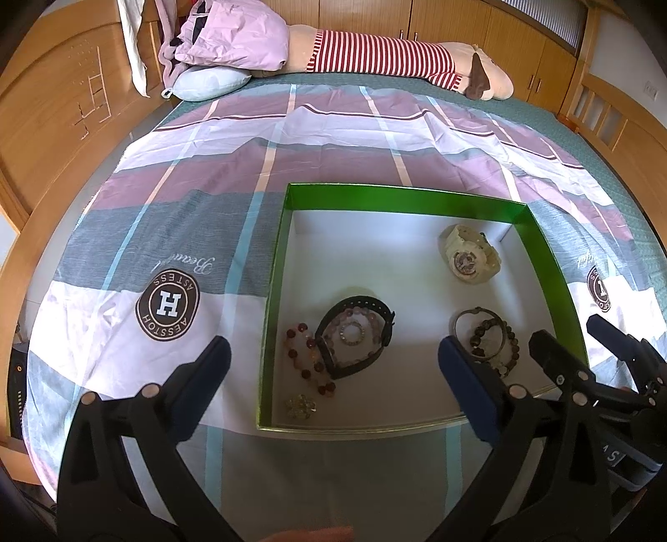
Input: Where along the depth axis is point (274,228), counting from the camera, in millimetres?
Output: 291
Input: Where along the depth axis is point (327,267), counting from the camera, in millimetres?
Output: 263
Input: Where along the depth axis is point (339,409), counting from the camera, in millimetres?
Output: 188
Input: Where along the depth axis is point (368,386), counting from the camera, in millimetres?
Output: 199
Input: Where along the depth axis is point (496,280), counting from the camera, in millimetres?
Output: 260
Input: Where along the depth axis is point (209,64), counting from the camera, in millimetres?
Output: 470
